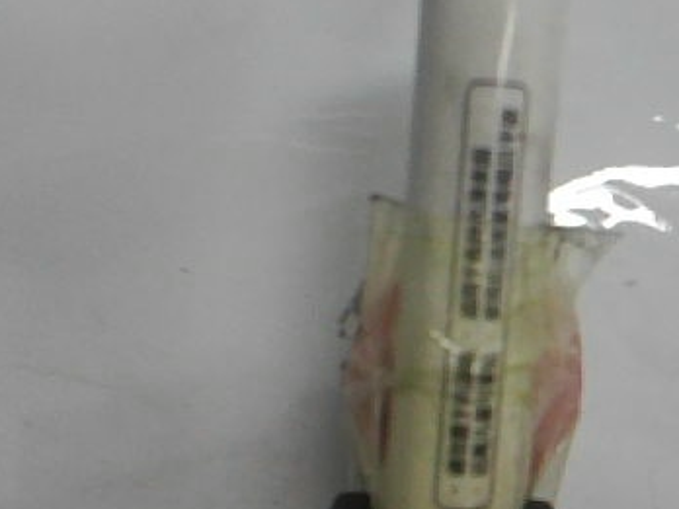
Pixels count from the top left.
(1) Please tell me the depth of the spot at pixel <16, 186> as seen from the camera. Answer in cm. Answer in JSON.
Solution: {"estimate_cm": 13.8}
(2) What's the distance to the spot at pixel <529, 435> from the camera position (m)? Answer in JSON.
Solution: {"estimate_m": 0.099}
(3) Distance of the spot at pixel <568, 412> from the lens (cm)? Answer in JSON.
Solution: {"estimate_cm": 11.7}
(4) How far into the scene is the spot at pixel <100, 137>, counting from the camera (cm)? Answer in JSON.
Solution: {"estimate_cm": 13.8}
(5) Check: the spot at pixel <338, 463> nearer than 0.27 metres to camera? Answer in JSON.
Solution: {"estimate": true}
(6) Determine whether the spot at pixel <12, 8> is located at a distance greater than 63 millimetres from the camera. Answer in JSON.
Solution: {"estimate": true}
